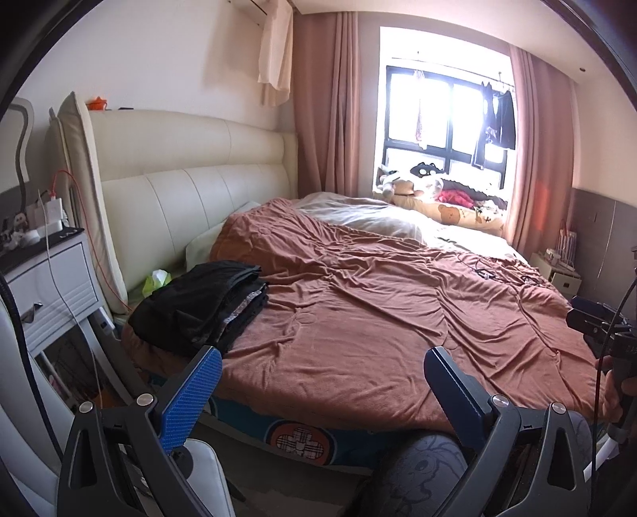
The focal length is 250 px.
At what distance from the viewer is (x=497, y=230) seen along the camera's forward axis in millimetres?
1617

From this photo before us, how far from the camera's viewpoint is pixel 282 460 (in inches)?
22.88

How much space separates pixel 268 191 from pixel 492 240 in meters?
1.57

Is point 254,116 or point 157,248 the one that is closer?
point 157,248

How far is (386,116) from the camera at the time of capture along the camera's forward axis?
2047 millimetres

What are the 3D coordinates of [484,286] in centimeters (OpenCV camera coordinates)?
(63.6, 4.6, 79.7)

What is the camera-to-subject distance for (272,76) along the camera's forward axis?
1046mm

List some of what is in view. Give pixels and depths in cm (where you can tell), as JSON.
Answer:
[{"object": "rumpled rust-brown plush blanket", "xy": [378, 302], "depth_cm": 71.9}, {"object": "white bedside cabinet", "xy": [52, 286]}, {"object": "cream padded leather headboard", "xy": [191, 175], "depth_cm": 85.8}, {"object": "window sill", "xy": [472, 217]}, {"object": "dark folded pants", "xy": [199, 306], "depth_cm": 41.2}]

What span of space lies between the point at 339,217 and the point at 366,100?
0.96 m

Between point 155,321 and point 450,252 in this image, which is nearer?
point 155,321

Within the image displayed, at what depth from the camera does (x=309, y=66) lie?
133.3cm

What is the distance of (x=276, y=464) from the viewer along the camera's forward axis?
1.862 feet

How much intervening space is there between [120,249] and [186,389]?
29.10 inches

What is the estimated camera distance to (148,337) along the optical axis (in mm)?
387

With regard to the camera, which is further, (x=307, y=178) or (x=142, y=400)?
(x=307, y=178)

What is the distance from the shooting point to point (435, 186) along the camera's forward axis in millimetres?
1751

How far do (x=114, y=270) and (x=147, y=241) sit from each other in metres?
0.18

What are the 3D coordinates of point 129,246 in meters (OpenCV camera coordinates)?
(-0.590, -0.087, 0.590)
